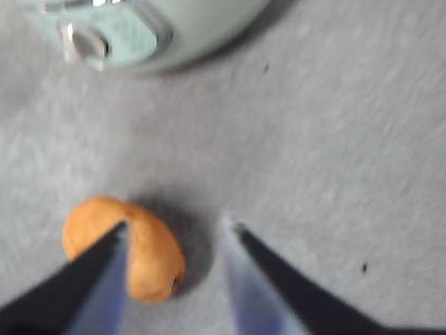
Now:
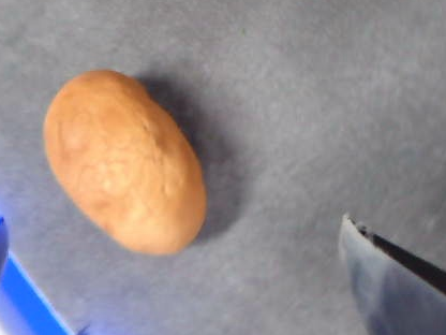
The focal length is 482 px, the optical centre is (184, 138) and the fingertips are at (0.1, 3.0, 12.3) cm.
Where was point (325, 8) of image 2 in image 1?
[214, 114]
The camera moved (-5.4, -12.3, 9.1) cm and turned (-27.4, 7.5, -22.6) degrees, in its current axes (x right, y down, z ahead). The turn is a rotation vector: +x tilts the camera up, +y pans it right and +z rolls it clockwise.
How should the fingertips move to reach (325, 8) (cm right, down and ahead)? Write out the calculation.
Match in image 1: (214, 114)
Lens distortion: small
Without the rotation = (214, 114) rotated by (27.4, -7.5, 22.6) degrees = (209, -133)
Shift in y = -133 − 8 = -141 px
Pixels from centre = -133 − 138 = -271 px
Depth = (focal length × move down − pixels from centre × move ahead) / shift = (482 × (-12.3) − (-271) × 9.1) / (-141) = (-5928.6 − (-2466.1)) / (-141) = -3462.5 / (-141) = 24.6 cm
Right of the camera = (x − centre x) × depth / focal length = (325 − 184) × 24.6 / 482 = 7.2 cm
Down from the camera = (y − centre y) × depth / focal length = (8 − 138) × 24.6 / 482 = -6.6 cm
From the fingertips = (right, down, depth) − fingertips = (7.2, -6.6, 24.6) − (0.1, 3.0, 12.3) = (7.1, -9.6, 12.3) cm
Between the fingers? no
